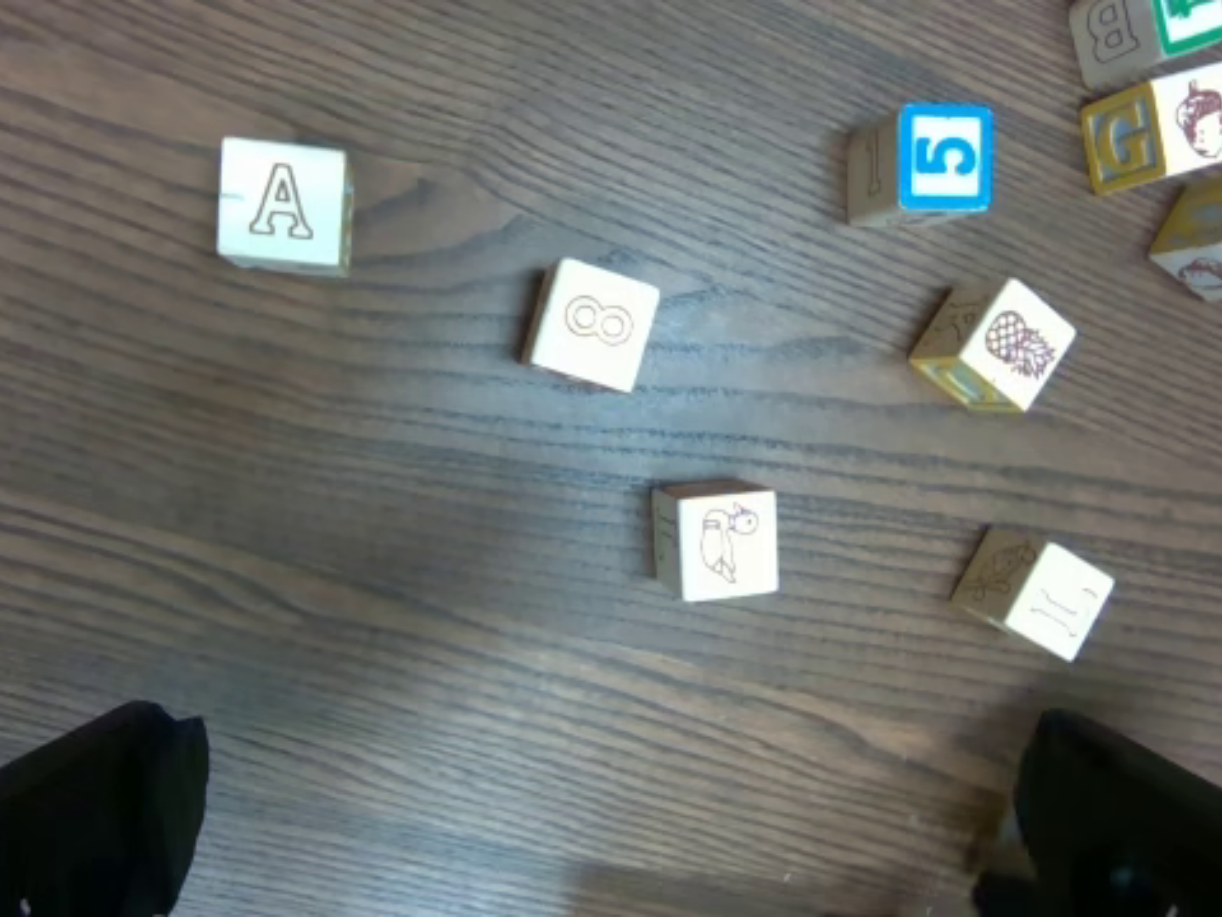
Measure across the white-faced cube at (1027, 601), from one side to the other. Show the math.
True span ≈ 3.1 cm
Edges: (1013, 633), (1054, 545)
Apparent span = sqrt((1054 - 1013)^2 + (633 - 545)^2) = 97 px
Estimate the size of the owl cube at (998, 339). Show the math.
True span ≈ 3.9 cm
Edges: (959, 398), (1031, 290)
Apparent span = sqrt((1031 - 959)^2 + (398 - 290)^2) = 130 px
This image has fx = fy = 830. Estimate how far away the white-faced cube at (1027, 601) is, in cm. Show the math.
Distance = focal length * true span / apparent span = 830 * 3.1 / 97 = 26.5 cm
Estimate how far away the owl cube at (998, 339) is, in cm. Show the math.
Distance = focal length * true span / apparent span = 830 * 3.9 / 130 = 24.9 cm
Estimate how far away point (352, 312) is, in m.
0.243
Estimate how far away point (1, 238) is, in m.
0.224
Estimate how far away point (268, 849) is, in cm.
25.3
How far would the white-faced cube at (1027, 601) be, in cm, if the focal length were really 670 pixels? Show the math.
Distance = focal length * true span / apparent span = 670 * 3.1 / 97 = 21.4 cm
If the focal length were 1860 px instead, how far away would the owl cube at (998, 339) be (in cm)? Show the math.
Distance = focal length * true span / apparent span = 1860 * 3.9 / 130 = 55.8 cm
